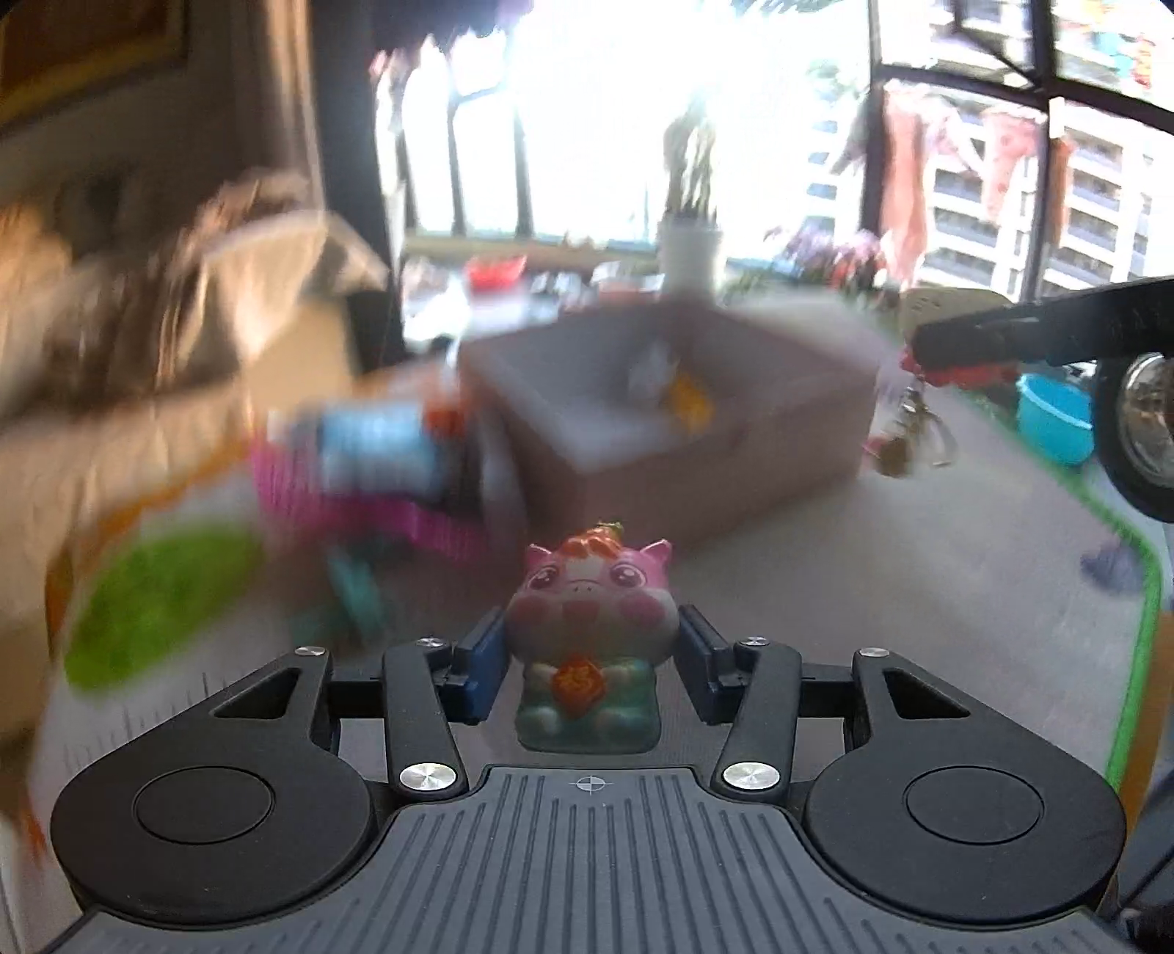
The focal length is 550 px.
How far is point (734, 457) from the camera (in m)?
0.251
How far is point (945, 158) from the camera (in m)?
1.454
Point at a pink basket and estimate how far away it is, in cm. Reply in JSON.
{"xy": [283, 475], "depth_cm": 24.6}
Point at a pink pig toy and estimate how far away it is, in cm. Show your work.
Position in the image: (593, 614)
Edge pixels: (507, 638), (675, 638)
Size in the image = 675 − 507 = 168 px
Physical size ≈ 3.8 cm
Depth = focal length × physical size / size in the image = 550 × 3.8 / 168 = 12.4 cm
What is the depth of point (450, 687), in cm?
9.3
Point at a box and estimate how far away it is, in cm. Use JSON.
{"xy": [792, 409], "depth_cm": 25.5}
